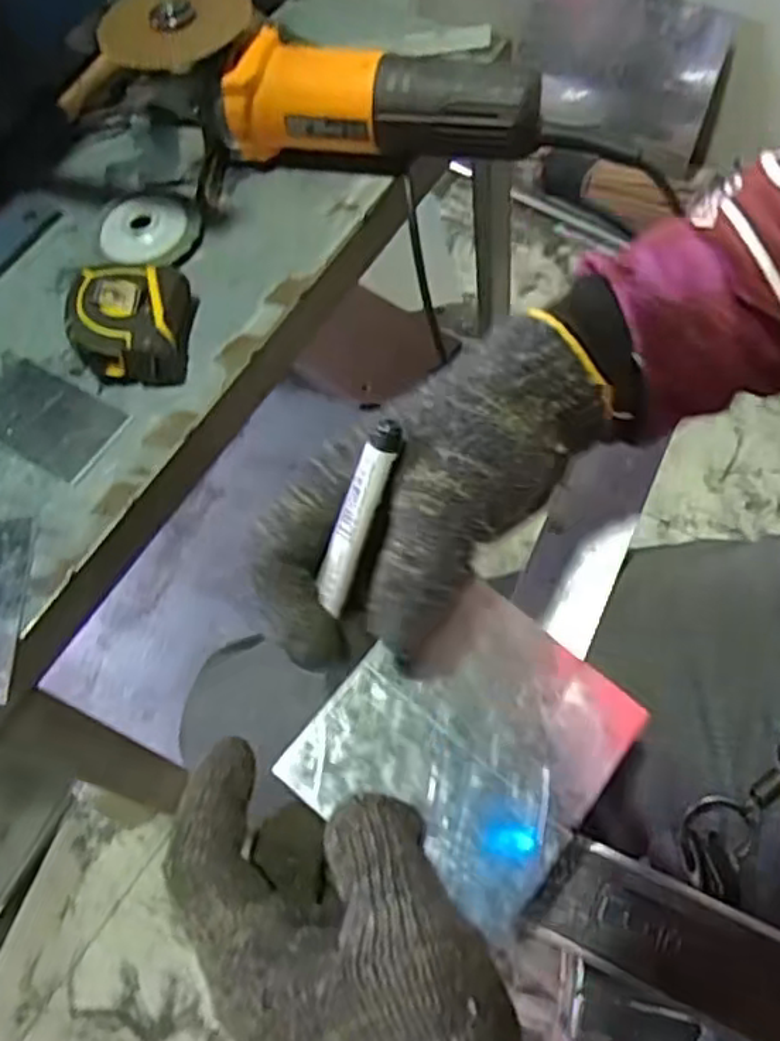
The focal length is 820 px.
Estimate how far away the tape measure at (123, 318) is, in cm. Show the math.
Endpoints: (64, 315), (195, 315)
Real size ≈ 8.2 cm
Size in pixels = 195 − 64 = 131 px
Distance = focal length × real size / size in pixels = 820 × 8.2 / 131 = 51.3 cm
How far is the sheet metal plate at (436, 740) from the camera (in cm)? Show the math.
Endpoints: (347, 673), (569, 840)
Real size ≈ 10.5 cm
Size in pixels = √((569 − 347)² + (840 − 673)²) = 278 px
Distance = focal length × real size / size in pixels = 820 × 10.5 / 278 = 31.0 cm
